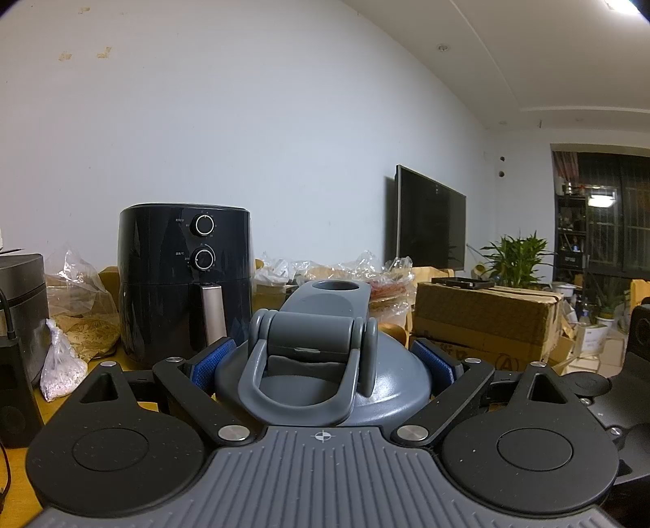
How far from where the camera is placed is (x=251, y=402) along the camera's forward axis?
0.076m

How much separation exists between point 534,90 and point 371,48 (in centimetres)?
155.9

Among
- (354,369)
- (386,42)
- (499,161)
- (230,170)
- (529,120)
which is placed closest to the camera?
(354,369)

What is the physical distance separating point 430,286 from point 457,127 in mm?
2206

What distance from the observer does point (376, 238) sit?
4.867 ft

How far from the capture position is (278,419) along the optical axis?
0.242ft

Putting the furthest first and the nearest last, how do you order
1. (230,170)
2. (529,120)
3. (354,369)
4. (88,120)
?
(529,120), (230,170), (88,120), (354,369)

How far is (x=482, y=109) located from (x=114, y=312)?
3003 millimetres

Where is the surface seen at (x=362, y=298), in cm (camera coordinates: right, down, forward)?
(1.5, 1.0, 11.7)

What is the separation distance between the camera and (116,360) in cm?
46.4

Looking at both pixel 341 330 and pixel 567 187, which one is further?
pixel 567 187

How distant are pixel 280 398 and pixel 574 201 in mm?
3572

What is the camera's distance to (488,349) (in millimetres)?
384

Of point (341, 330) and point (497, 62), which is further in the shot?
point (497, 62)

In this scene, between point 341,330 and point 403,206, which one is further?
point 403,206

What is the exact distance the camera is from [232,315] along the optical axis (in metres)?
0.527

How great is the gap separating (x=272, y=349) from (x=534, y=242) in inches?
78.87

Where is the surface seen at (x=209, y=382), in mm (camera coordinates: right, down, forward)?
(-41, 39, 99)

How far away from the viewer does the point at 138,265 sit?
0.425m

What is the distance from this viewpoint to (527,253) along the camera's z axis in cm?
156.2

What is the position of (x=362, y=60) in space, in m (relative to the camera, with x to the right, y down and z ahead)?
(0.210, -1.128, 1.300)

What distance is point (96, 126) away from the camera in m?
0.610

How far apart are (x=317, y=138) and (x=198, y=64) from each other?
1.884 ft
